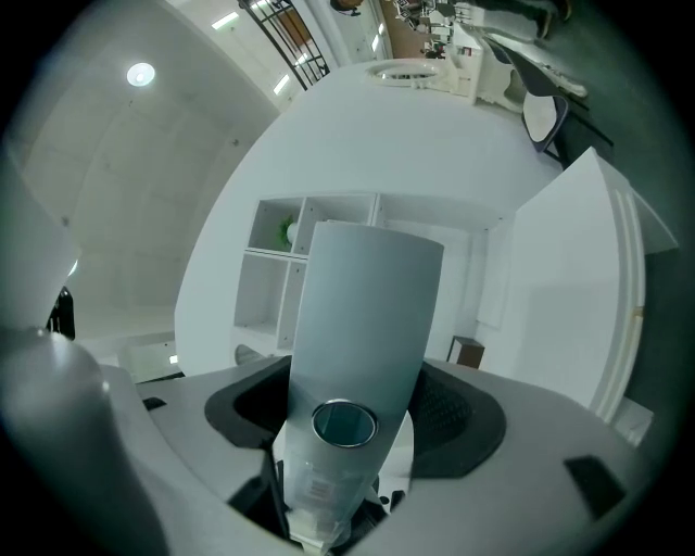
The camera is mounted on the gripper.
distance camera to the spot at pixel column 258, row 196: 1.057 m.
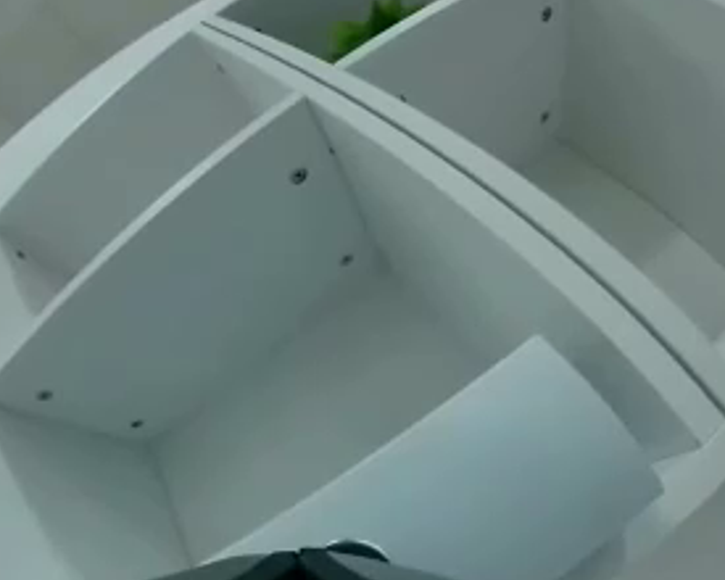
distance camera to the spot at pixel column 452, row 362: 0.396 m.
